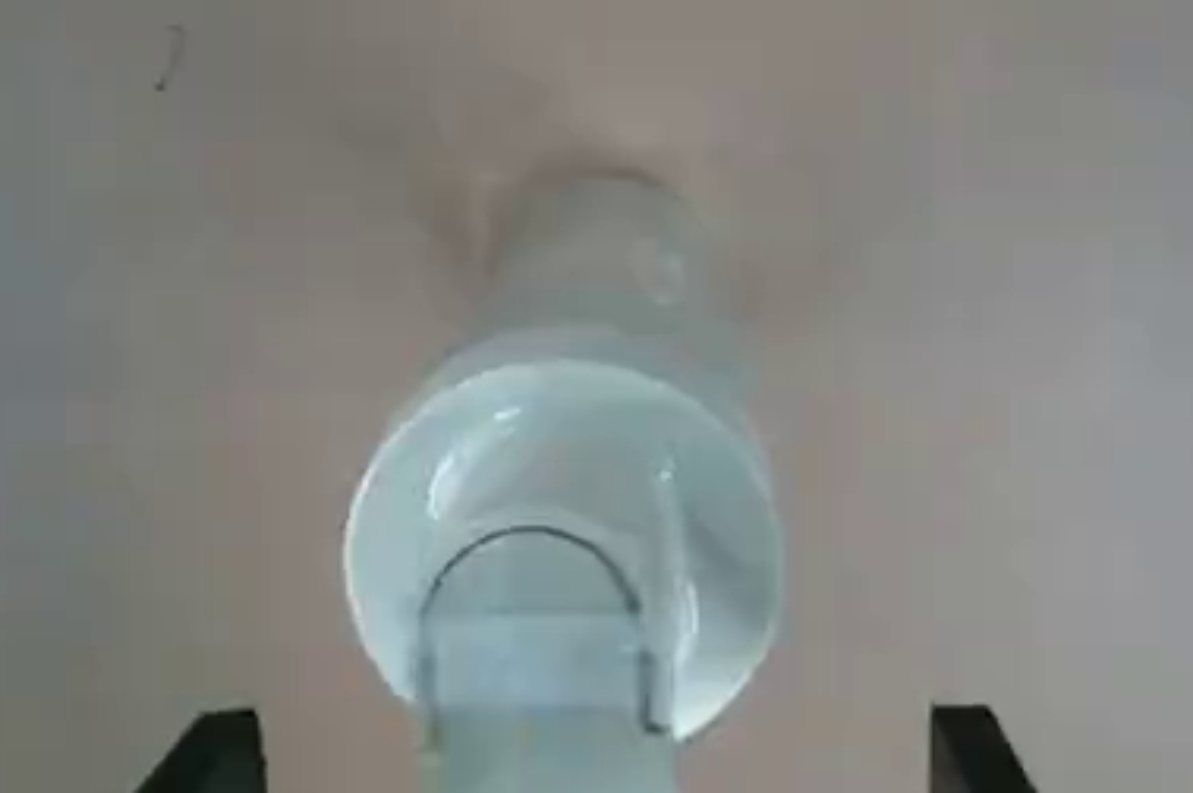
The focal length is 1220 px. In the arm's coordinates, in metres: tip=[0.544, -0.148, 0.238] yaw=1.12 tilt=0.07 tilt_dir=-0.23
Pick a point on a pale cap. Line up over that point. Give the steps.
Pale cap: at (561, 580)
Where the gripper would land: (607, 724)
Error right in the picture ≈ -0.004 m
Error up in the picture ≈ 0.027 m
Picture right, in the arm's axes = (cos(yaw), sin(yaw)) = (cos(1.12), sin(1.12)) = (0.436, 0.900)
Picture up, in the arm's axes = (-sin(yaw), cos(yaw)) = (-0.900, 0.436)
Move = error right · picture right + error up · picture up = -0.004 · (0.436, 0.900) + 0.027 · (-0.900, 0.436) = (-0.026, 0.008) m
New position = tip + move = (0.544, -0.148) + (-0.026, 0.008) = (0.518, -0.140) m
Length of the move = √((-0.026)² + 0.008²) = 0.027 m
Lined up before moving (within 0.02 m)? 0.027 ≥ 0.02, so no
